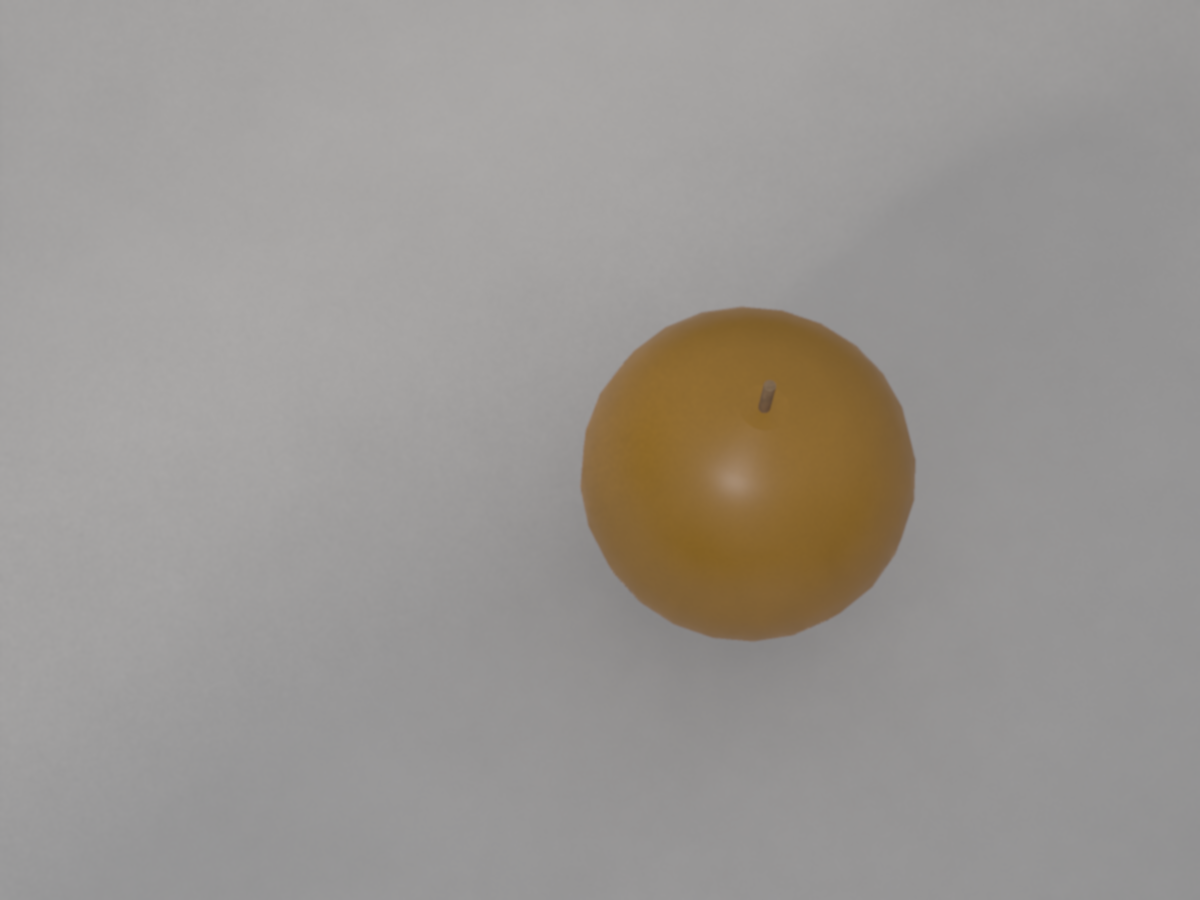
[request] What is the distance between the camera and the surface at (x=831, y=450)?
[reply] 60.2cm.
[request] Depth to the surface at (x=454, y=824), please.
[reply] 63.0cm.
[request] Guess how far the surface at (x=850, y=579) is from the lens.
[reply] 61.2cm.
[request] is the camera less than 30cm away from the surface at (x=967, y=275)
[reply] No.
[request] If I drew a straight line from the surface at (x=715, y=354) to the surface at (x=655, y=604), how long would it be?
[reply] 5.5cm.
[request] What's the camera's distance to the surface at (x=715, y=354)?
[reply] 60.9cm.
